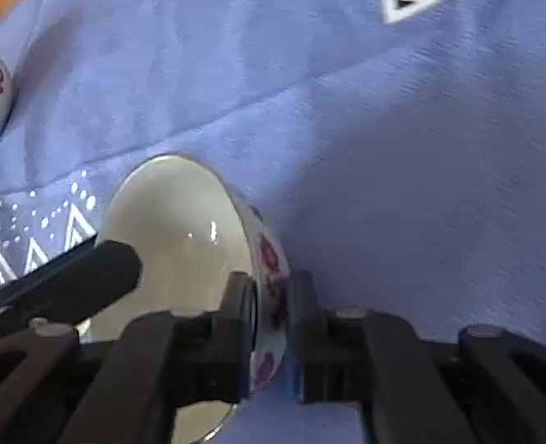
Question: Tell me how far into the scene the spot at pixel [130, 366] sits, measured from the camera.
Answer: roughly 8.1cm

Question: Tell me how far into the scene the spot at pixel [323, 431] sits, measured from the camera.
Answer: roughly 17.5cm

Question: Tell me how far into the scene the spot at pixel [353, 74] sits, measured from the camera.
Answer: roughly 21.0cm

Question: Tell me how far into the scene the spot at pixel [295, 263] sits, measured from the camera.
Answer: roughly 20.2cm

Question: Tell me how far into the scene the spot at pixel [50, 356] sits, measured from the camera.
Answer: roughly 8.1cm

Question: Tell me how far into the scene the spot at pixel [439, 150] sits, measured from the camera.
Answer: roughly 17.8cm

